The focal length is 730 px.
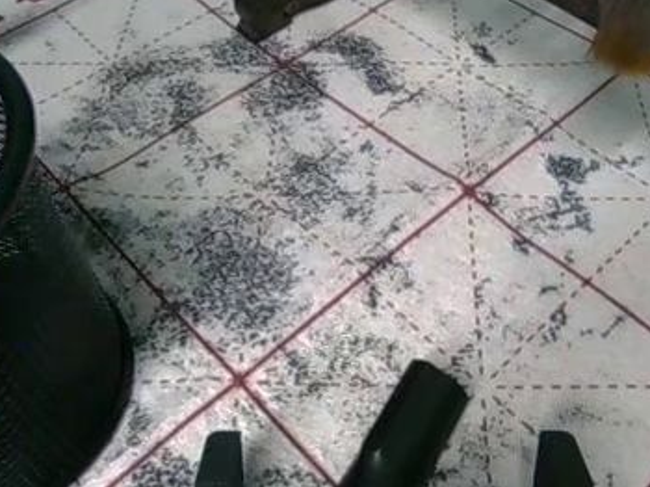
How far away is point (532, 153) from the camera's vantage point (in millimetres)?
262

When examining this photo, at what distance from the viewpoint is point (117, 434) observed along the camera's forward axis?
0.208 m

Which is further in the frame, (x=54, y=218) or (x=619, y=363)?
(x=619, y=363)

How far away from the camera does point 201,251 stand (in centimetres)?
24.3

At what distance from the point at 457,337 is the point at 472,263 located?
28mm

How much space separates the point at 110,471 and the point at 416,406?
85 mm

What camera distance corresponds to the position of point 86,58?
30.3 centimetres

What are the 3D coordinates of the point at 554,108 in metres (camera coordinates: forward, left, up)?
(0.276, -0.088, 0.052)

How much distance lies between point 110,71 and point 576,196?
188mm

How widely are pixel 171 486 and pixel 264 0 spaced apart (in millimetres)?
191

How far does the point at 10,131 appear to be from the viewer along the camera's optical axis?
0.143 m

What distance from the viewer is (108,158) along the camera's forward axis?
0.270m

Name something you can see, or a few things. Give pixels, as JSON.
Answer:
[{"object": "water-based marker", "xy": [398, 450]}]

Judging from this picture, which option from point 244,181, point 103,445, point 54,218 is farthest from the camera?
point 244,181

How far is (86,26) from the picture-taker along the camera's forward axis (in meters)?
0.316

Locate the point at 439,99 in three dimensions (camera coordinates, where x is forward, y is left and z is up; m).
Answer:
(0.281, -0.044, 0.056)

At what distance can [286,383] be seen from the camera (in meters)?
0.214

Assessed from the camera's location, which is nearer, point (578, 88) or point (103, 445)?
point (103, 445)
